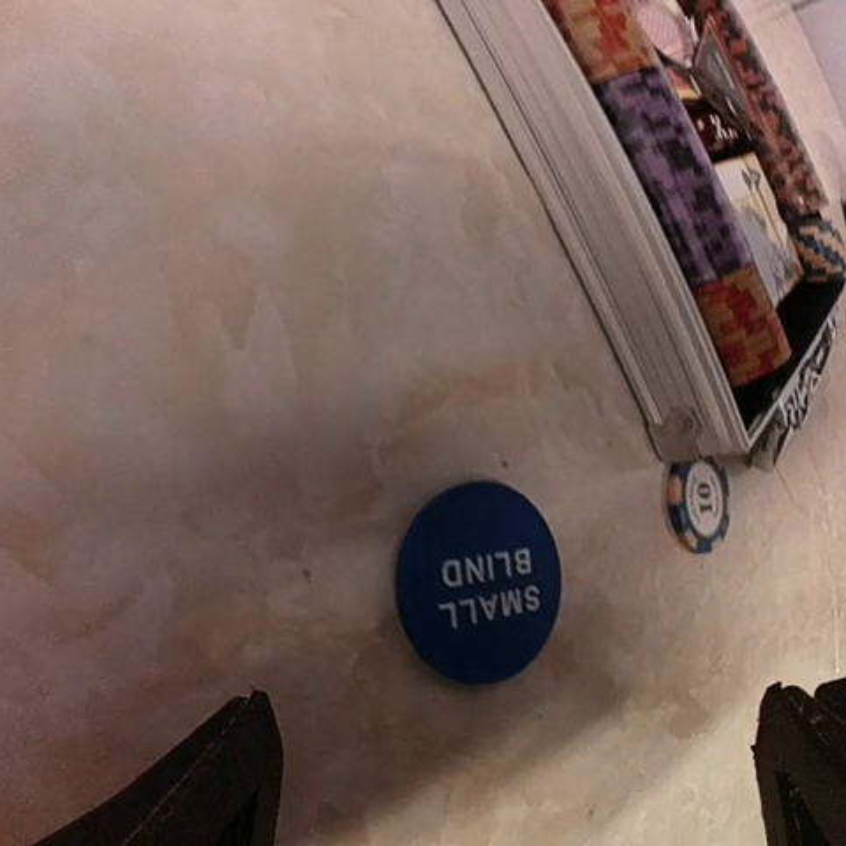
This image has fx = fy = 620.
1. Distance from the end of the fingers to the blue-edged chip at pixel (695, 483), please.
About 14 centimeters straight-line.
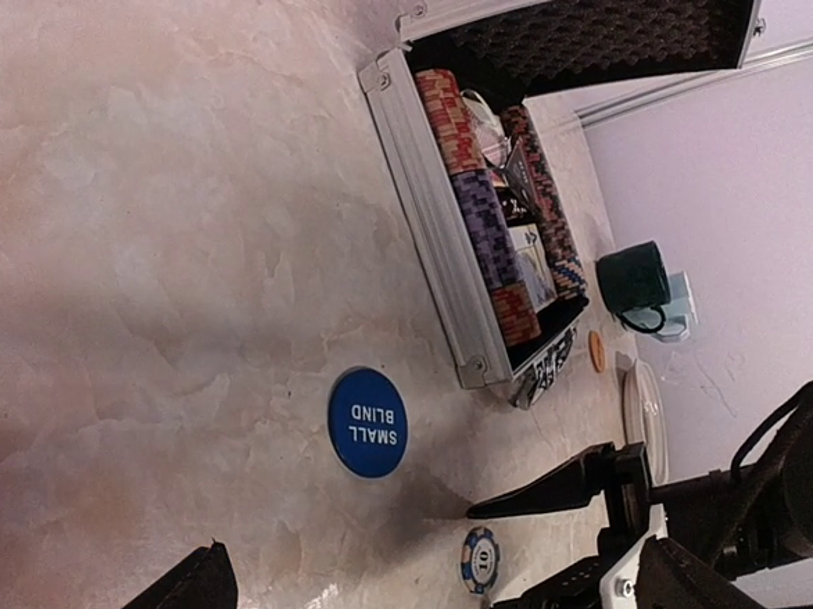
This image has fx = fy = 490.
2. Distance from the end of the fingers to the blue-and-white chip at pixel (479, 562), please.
About 19 centimeters straight-line.
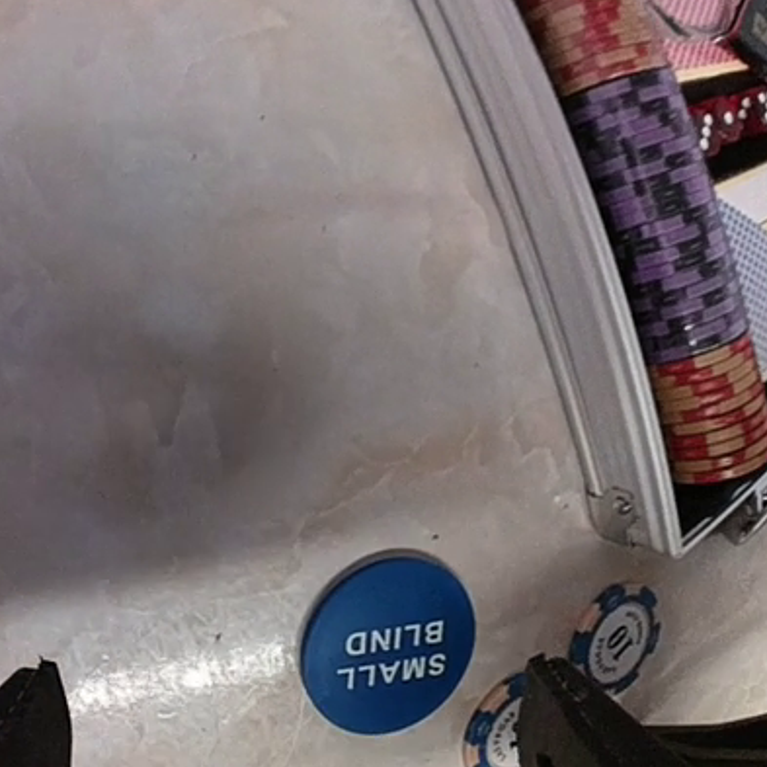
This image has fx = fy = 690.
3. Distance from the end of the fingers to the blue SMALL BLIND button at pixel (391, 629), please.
About 8 centimeters straight-line.
